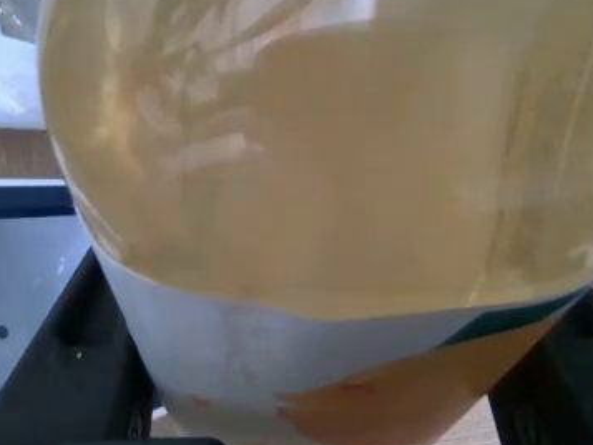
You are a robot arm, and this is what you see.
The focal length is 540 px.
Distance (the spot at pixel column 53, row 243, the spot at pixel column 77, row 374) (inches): 4.9
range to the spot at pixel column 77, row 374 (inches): 3.0
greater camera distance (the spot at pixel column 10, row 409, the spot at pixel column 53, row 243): spot at pixel column 53, row 243
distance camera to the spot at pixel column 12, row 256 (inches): 6.8
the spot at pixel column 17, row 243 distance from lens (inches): 6.9
